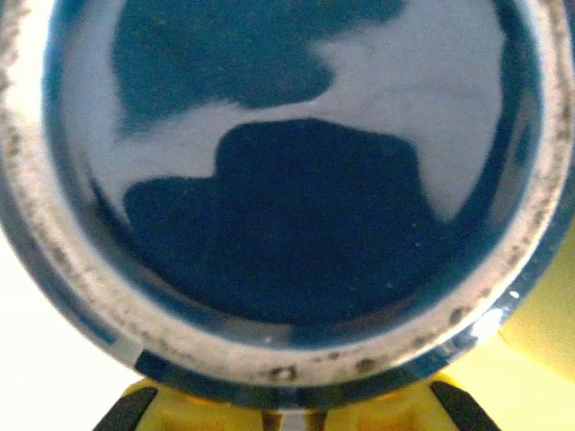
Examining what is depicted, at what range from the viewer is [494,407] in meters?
0.13

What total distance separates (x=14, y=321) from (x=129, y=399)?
3.93 inches

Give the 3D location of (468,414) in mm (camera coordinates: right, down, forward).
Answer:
(28, 31, 54)

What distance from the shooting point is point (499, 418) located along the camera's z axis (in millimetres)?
133

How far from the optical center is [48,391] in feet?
0.42

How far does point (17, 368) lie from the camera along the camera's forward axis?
0.420 feet

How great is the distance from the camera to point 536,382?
13.3 cm

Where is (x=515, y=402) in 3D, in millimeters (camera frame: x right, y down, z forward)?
(87, 72, 133)

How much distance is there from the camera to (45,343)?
128mm

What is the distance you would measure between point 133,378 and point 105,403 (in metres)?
0.01

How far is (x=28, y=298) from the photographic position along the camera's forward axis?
0.13 metres

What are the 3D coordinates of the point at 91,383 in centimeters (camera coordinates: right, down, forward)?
(-7.3, 6.3, 12.9)

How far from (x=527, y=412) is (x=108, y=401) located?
15.8 cm

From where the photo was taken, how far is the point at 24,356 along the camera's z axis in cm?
12.8

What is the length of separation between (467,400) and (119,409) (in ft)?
0.19

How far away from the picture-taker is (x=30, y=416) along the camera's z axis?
0.13m
